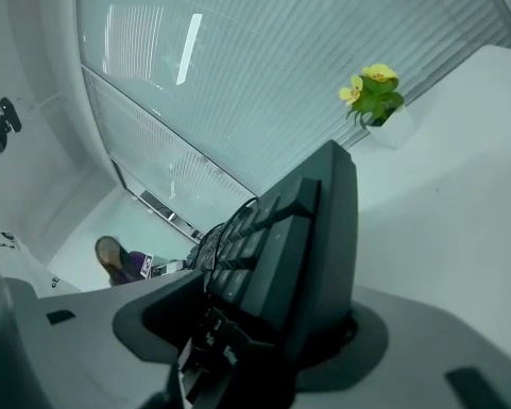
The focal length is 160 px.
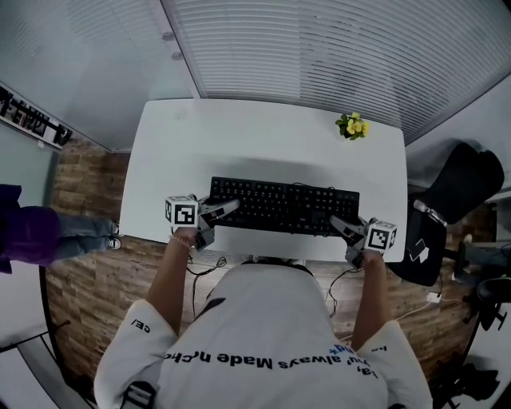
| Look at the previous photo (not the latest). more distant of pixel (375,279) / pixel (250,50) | pixel (250,50) |
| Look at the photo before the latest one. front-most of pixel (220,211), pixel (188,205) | pixel (220,211) |
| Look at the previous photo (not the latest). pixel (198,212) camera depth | 120.5cm |
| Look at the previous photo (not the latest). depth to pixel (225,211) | 99.5cm |
